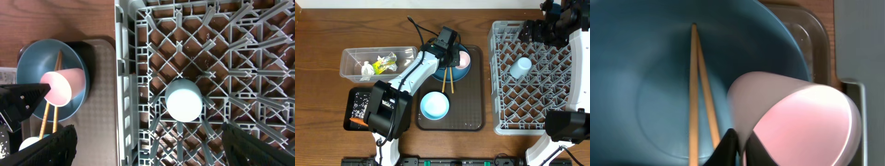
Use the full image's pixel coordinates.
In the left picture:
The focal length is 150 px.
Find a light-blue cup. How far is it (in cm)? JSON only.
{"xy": [184, 100], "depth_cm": 24.0}
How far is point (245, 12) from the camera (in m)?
0.249
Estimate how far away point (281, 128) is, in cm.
30.2
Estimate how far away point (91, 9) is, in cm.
38.4
